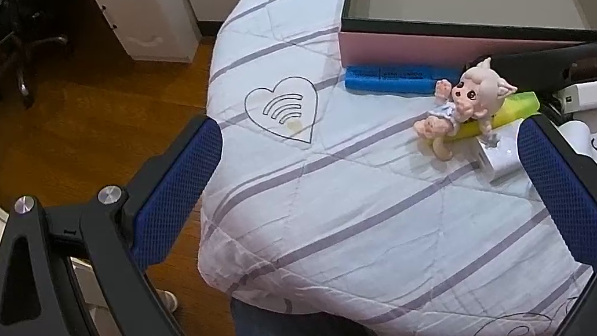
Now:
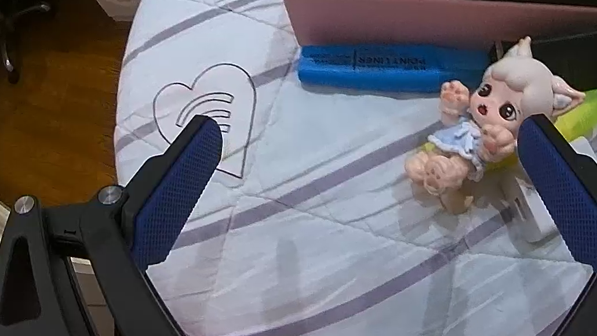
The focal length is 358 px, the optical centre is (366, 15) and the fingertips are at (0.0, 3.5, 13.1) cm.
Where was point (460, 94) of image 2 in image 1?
[447, 86]
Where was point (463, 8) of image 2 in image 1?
[450, 42]
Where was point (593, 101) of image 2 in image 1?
[530, 98]
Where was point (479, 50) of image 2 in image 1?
[459, 68]
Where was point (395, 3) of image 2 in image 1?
[406, 39]
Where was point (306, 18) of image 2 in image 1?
[351, 48]
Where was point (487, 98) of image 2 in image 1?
[461, 88]
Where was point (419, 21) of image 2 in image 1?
[420, 50]
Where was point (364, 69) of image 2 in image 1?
[385, 79]
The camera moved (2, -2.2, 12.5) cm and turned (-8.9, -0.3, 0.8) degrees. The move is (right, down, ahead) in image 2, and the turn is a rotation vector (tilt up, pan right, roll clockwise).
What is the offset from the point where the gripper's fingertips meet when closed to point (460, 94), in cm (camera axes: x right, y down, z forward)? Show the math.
In image 1: (447, 86)
Lens distortion: small
Corrected for the turn = (447, 86) rotated by (8.9, 0.3, -0.8) degrees = (448, 28)
Parallax in y = 28 - 94 = -66 px
Pixels from centre = 28 - 15 = 13 px
Depth = (focal length * move down - pixels from centre * move ahead) / parallax = (358 * (-2.2) - 13 * 12.5) / (-66) = (-787.6 - 162.5) / (-66) = -950.1 / (-66) = 14.4 cm
Right of the camera ~ 4.0 cm
Down from the camera ~ 3.3 cm
Offset = (right, down, depth) - fingertips = (4.0, 3.3, 14.4) - (0.0, 3.5, 13.1) = (4.0, -0.2, 1.3) cm
If I closed now, would that point be between the fingertips? maybe
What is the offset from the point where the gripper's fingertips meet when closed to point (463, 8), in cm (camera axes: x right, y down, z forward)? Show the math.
In image 1: (450, 42)
Lens distortion: small
Corrected for the turn = (450, 42) rotated by (8.9, 0.3, -0.8) degrees = (452, -15)
Parallax in y = -15 - 8 = -23 px
Pixels from centre = -15 - 15 = -30 px
Depth = (focal length * move down - pixels from centre * move ahead) / parallax = (358 * (-2.2) - (-30) * 12.5) / (-23) = (-787.6 - (-375)) / (-23) = -412.6 / (-23) = 17.9 cm
Right of the camera = (x - centre x) * depth / focal length = (463 - 366) * 17.9 / 358 = 4.8 cm
Down from the camera = (y - centre y) * depth / focal length = (8 - 15) * 17.9 / 358 = -0.3 cm
Offset = (right, down, depth) - fingertips = (4.8, -0.3, 17.9) - (0.0, 3.5, 13.1) = (4.8, -3.8, 4.8) cm
If I closed now, would that point be between the fingertips? no
